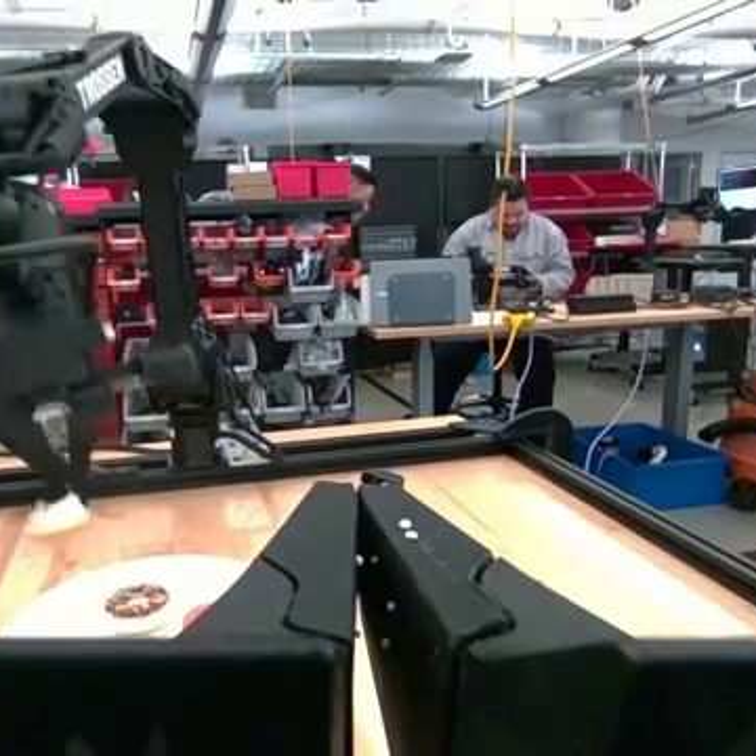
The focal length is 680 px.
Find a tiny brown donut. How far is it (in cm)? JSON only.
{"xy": [137, 601], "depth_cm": 47.5}
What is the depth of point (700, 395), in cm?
341.1
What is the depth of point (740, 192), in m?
3.75
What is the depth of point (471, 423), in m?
0.85
